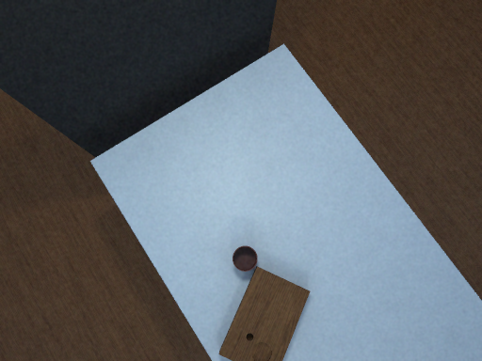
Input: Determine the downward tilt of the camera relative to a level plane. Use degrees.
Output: 78 deg
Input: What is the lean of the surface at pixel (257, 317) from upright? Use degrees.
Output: 90 deg
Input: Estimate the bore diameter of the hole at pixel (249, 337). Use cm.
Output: 1.7 centimeters
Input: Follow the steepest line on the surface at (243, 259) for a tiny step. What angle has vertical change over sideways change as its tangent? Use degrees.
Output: 0 deg
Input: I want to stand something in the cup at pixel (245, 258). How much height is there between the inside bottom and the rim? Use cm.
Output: 4.8 centimeters
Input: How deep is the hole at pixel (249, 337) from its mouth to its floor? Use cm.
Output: 2.2 centimeters
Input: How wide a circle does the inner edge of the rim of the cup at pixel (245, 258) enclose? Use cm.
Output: 5.6 centimeters
